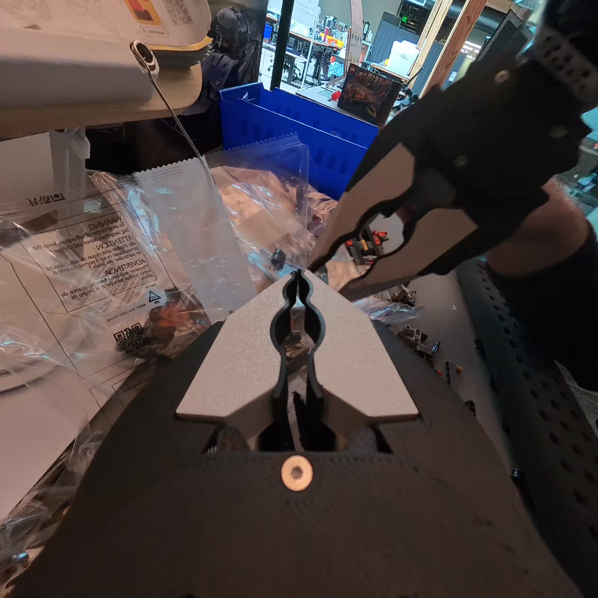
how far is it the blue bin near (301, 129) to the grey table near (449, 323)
14.8 inches
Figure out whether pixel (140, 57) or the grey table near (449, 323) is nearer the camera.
pixel (140, 57)
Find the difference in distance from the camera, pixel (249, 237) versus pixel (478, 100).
5.6 inches
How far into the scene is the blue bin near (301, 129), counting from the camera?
16.3 inches
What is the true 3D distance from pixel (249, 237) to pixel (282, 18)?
56.1 inches
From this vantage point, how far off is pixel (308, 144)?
16.8 inches
